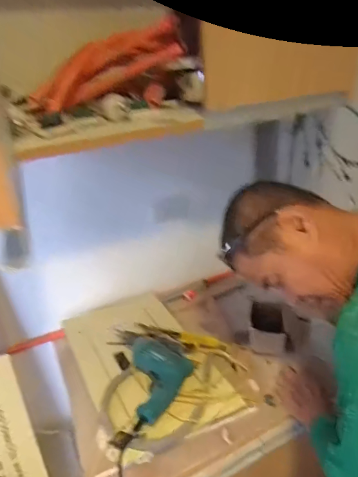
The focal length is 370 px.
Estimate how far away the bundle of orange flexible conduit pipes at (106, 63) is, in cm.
74.9
